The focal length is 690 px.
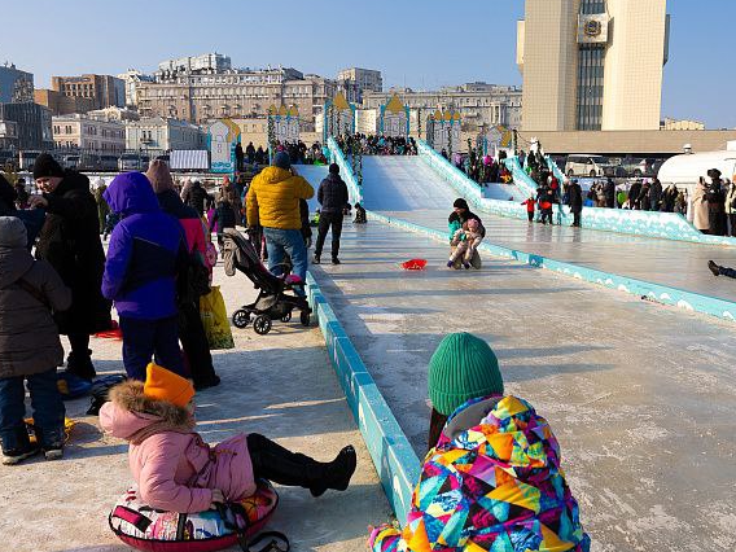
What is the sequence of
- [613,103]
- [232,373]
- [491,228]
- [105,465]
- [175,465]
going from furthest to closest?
[613,103] → [491,228] → [232,373] → [105,465] → [175,465]

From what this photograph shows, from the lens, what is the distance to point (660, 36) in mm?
71838

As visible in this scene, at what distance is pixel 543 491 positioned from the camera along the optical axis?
1664 millimetres

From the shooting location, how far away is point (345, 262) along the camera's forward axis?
1124cm

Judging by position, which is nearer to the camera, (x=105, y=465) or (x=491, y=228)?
(x=105, y=465)

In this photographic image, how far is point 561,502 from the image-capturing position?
1684 millimetres

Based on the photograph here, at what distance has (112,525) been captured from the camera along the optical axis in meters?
2.85

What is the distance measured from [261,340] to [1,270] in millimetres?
2955

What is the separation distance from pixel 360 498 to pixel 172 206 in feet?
9.05

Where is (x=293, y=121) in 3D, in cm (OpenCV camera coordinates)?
(-438, -923, 4154)

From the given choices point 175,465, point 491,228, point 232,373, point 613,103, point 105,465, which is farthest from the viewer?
point 613,103

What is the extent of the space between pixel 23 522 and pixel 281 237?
4.74m

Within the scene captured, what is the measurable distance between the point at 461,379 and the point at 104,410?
159 cm

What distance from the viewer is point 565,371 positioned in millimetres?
4846

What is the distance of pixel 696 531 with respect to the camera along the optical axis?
2.63m

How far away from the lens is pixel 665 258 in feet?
37.2

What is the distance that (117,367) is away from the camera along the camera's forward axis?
18.7 ft

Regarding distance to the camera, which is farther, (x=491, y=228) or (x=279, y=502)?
(x=491, y=228)

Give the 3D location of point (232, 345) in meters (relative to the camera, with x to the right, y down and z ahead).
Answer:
(-1.09, 0.57, 5.70)

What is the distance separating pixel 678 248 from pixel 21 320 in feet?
40.9

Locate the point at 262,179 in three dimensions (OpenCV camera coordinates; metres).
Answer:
(-1.13, -1.04, 7.56)

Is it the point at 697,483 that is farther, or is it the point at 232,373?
the point at 232,373

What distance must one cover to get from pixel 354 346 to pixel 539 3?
77.1m
